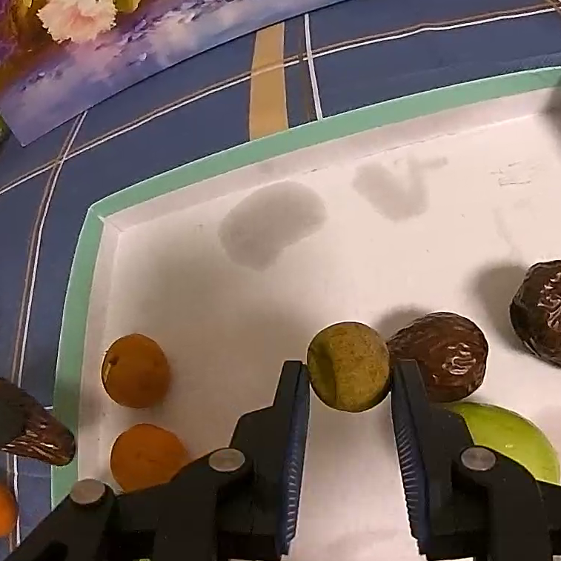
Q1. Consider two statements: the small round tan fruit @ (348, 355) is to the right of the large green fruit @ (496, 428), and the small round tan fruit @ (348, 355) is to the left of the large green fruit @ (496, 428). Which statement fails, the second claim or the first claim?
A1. the first claim

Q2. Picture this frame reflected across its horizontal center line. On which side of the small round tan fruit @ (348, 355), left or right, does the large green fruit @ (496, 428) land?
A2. right

